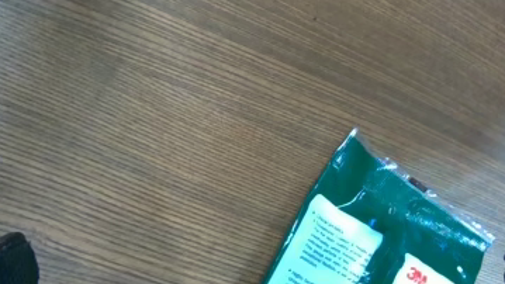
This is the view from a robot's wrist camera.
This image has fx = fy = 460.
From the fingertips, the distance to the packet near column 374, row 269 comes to 20.2 cm.
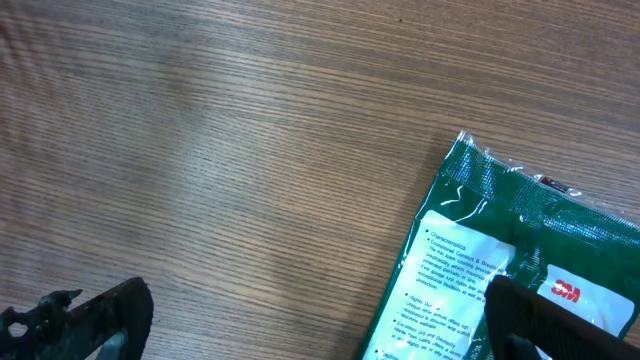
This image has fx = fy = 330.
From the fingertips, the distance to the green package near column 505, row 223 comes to 12.8 cm.
